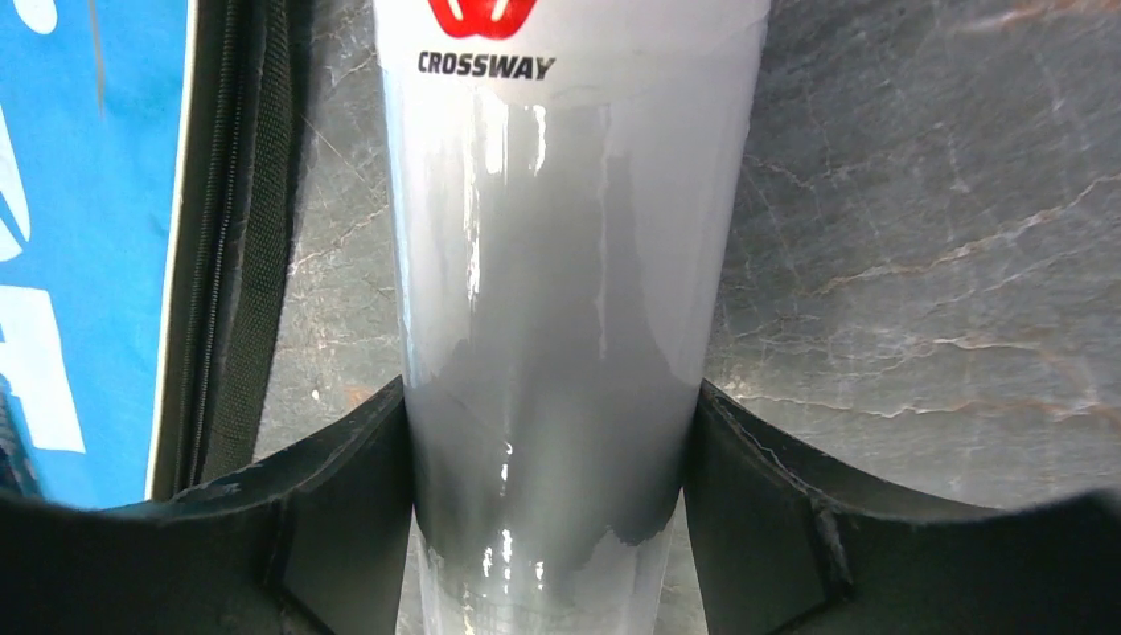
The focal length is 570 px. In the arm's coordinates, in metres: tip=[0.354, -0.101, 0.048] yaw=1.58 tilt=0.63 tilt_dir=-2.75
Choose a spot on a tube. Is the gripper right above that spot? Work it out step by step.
Tube: at (570, 102)
Where the gripper would land: (551, 383)
Gap right in the image ≈ 0.020 m
Gap up in the image ≈ 0.066 m
Image right, in the arm's axes = (cos(yaw), sin(yaw)) = (cos(1.58), sin(1.58)) = (-0.009, 1.000)
Image up, in the arm's axes = (-sin(yaw), cos(yaw)) = (-1.000, -0.009)
Move = gap right · image right + gap up · image up = 0.020 · (-0.009, 1.000) + 0.066 · (-1.000, -0.009) = (-0.066, 0.019) m
New position = tip + move = (0.354, -0.101) + (-0.066, 0.019) = (0.288, -0.082) m
Length of the move = √((-0.066)² + 0.019²) = 0.069 m
Lined up (within 0.02 m)? 0.069 ≥ 0.02, so no
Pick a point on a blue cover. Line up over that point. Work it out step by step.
Blue cover: at (87, 151)
Where the gripper would land: (551, 383)
Gap right in the image ≈ -0.180 m
Gap up in the image ≈ 0.059 m
Image right, in the arm's axes = (cos(yaw), sin(yaw)) = (cos(1.58), sin(1.58)) = (-0.009, 1.000)
Image up, in the arm's axes = (-sin(yaw), cos(yaw)) = (-1.000, -0.009)
Move = gap right · image right + gap up · image up = -0.180 · (-0.009, 1.000) + 0.059 · (-1.000, -0.009) = (-0.057, -0.181) m
New position = tip + move = (0.354, -0.101) + (-0.057, -0.181) = (0.297, -0.282) m
Length of the move = √((-0.057)² + (-0.181)²) = 0.190 m
Already lined up (within 0.02 m)? 0.190 ≥ 0.02, so no
